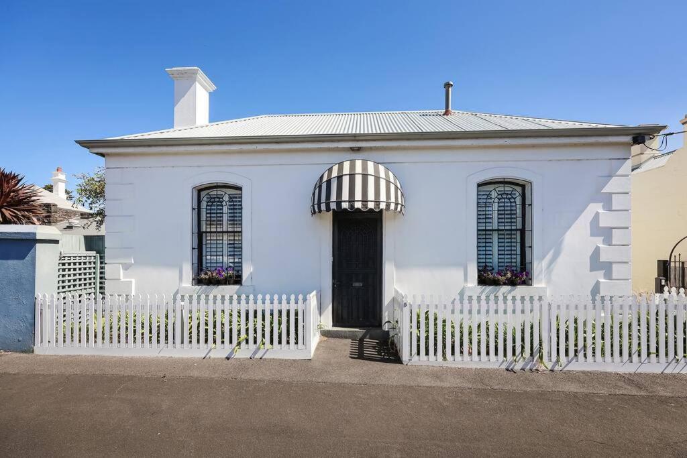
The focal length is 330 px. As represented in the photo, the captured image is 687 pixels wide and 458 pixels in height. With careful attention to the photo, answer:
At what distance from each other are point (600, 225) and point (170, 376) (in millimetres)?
8351

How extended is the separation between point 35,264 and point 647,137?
11.9 meters

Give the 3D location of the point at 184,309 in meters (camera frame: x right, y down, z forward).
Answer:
(-2.77, 1.40, 5.82)

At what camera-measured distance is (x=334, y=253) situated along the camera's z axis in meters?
7.12

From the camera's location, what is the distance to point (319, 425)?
12.2ft

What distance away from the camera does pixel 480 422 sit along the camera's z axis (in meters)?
3.82

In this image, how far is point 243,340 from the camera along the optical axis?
5.83 m

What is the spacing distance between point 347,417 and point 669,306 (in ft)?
17.6

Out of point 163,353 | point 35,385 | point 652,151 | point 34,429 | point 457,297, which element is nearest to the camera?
point 34,429

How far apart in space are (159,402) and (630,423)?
566 cm

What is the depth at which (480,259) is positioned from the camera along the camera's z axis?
7.20 metres

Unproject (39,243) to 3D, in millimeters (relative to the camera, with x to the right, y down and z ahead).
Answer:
(-5431, 263, 5977)

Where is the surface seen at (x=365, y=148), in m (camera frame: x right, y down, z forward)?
(0.47, -1.72, 7.16)

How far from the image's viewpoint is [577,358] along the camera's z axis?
17.6ft

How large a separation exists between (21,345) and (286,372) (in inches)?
191

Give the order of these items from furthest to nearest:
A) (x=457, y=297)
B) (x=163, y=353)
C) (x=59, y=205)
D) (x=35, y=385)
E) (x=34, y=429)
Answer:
(x=59, y=205) → (x=457, y=297) → (x=163, y=353) → (x=35, y=385) → (x=34, y=429)

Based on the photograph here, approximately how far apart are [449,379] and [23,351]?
7297mm

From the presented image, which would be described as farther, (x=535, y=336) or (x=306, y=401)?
(x=535, y=336)

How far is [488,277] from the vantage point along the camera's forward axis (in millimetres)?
6957

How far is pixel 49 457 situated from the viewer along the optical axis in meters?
3.18

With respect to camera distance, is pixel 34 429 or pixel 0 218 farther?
pixel 0 218

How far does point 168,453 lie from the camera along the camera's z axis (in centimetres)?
323

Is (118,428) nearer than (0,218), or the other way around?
(118,428)
